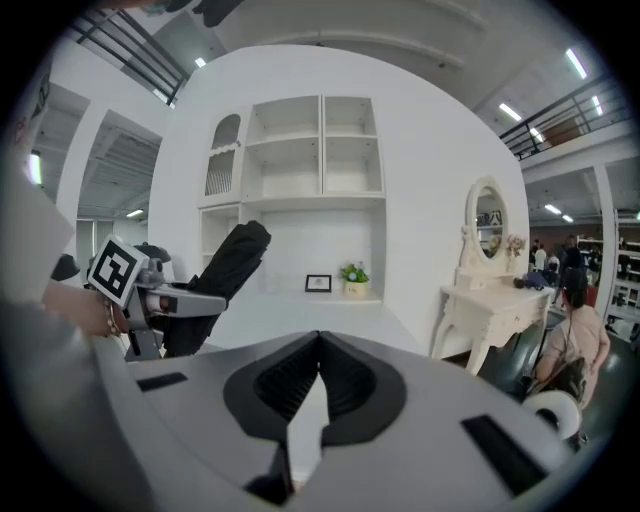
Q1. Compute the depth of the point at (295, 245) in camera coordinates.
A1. About 0.908 metres

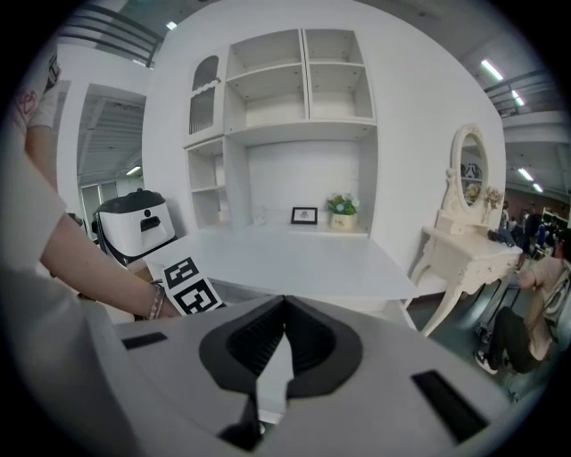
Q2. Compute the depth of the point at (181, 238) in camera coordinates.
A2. About 0.631 metres

